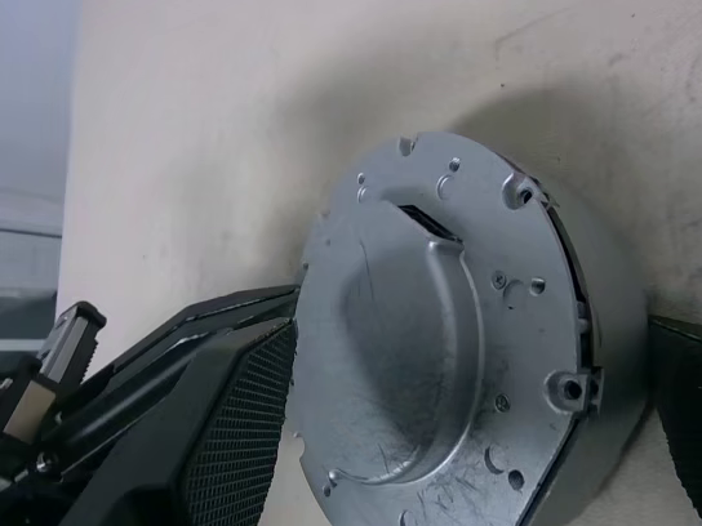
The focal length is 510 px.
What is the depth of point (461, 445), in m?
0.091
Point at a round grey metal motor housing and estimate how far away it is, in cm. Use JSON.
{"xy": [469, 395], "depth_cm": 8.9}
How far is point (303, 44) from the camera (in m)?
0.202
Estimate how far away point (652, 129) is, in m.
0.104
